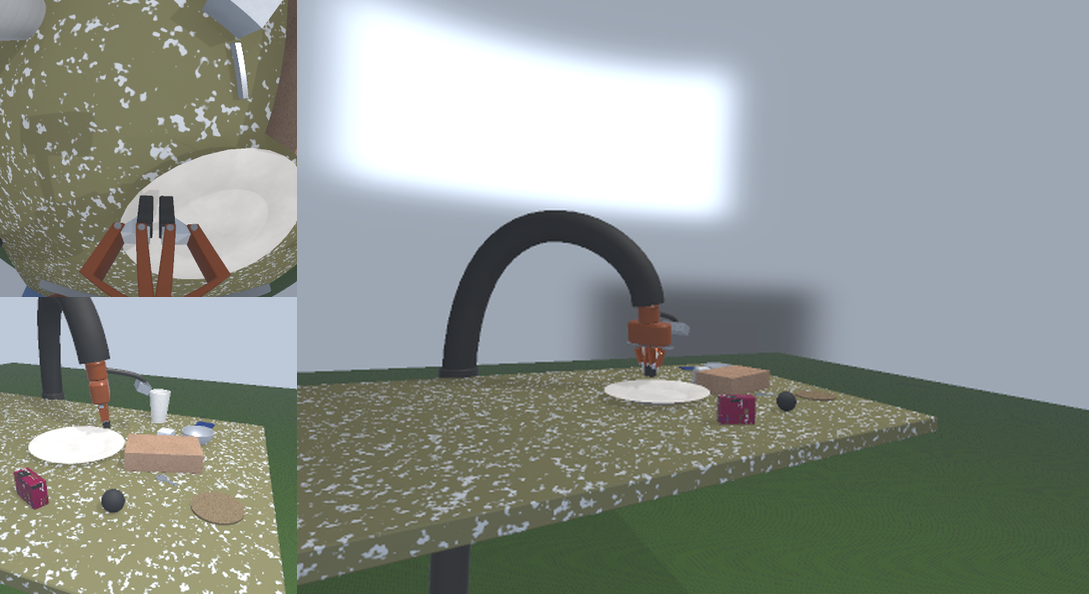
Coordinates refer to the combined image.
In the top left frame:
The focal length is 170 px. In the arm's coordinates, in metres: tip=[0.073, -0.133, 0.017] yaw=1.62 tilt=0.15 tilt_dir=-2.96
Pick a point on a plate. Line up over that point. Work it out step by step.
Plate: pixel (226, 206)
Where the gripper would land: (156, 192)
Gap right in the picture ≈ 0.072 m
Gap up in the picture ≈ -0.029 m
Picture right, in the arm's axes = (cos(yaw), sin(yaw)) = (cos(1.62), sin(1.62)) = (-0.049, 0.999)
Picture up, in the arm's axes = (-sin(yaw), cos(yaw)) = (-0.999, -0.049)
Move = gap right × picture right + gap up × picture up = 0.072 × (-0.049, 0.999) + (-0.029) × (-0.999, -0.049) = (0.025, 0.073) m
Goal = tip + move = (0.073, -0.133) + (0.025, 0.073) = (0.098, -0.060) m
Distance to move = √(0.025² + 0.073²) = 0.077 m
Lined up already (within 0.02 m)? 0.077 ≥ 0.02, so no
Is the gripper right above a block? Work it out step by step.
Block: pixel (241, 14)
Where the gripper would land: (156, 192)
Gap right in the picture ≈ 0.049 m
Gap up in the picture ≈ 0.136 m
Picture right, in the arm's axes = (cos(yaw), sin(yaw)) = (cos(1.62), sin(1.62)) = (-0.049, 0.999)
Picture up, in the arm's axes = (-sin(yaw), cos(yaw)) = (-0.999, -0.049)
Move = gap right × picture right + gap up × picture up = 0.049 × (-0.049, 0.999) + 0.136 × (-0.999, -0.049) = (-0.138, 0.042) m
Goal = tip + move = (0.073, -0.133) + (-0.138, 0.042) = (-0.065, -0.091) m
Distance to move = √((-0.138)² + 0.042²) = 0.144 m
Lined up (within 0.02 m)? 0.144 ≥ 0.02, so no
